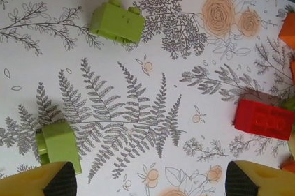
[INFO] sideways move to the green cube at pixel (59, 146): left: 2.3 inches
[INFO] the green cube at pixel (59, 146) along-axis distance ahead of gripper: 2.8 inches
